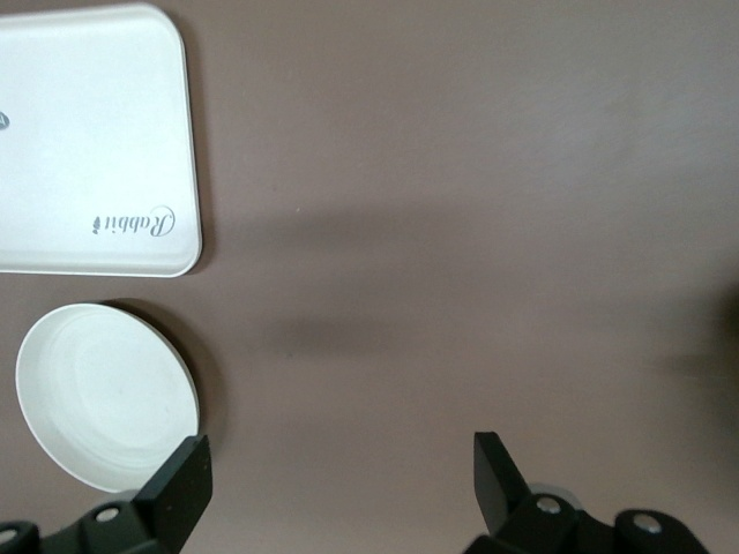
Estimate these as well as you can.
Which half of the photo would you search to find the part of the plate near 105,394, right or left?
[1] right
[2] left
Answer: 2
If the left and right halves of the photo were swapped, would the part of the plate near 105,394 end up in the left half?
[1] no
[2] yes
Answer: 1
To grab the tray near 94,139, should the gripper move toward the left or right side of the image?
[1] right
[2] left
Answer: 2
